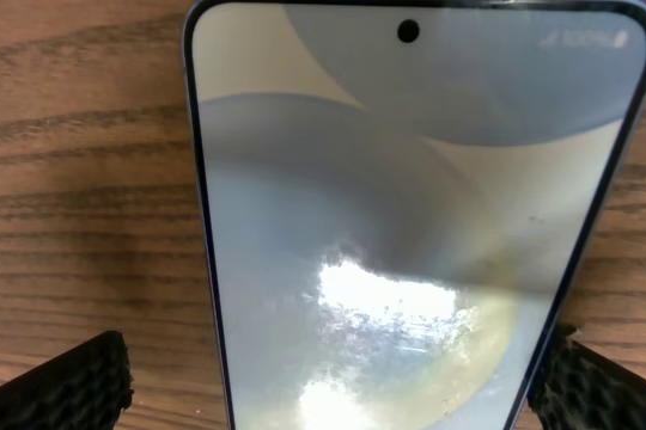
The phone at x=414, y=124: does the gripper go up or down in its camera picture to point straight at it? up
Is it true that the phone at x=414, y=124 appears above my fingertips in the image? yes
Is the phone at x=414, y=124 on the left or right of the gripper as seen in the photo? right
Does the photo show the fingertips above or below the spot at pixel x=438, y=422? above
